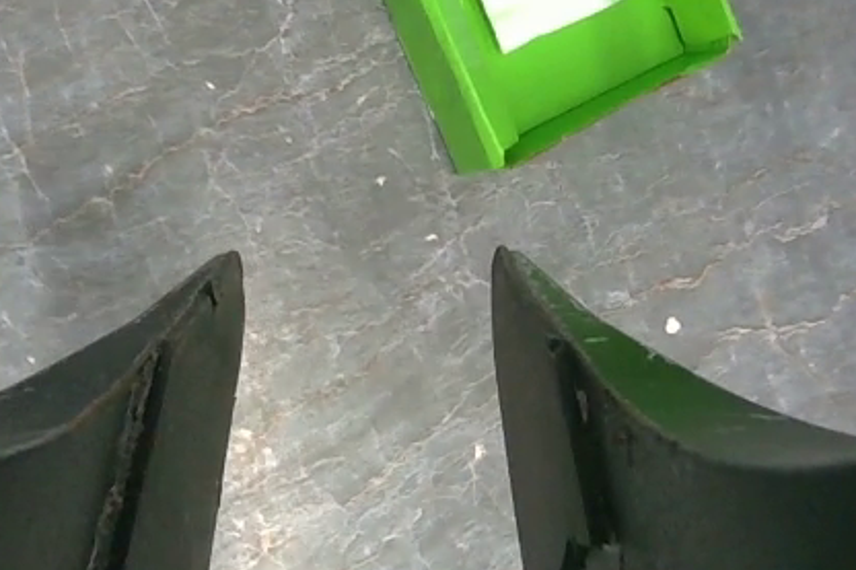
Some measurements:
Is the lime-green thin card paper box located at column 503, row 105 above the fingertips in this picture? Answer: yes
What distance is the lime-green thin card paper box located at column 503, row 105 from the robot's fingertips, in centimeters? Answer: 13.8 centimeters
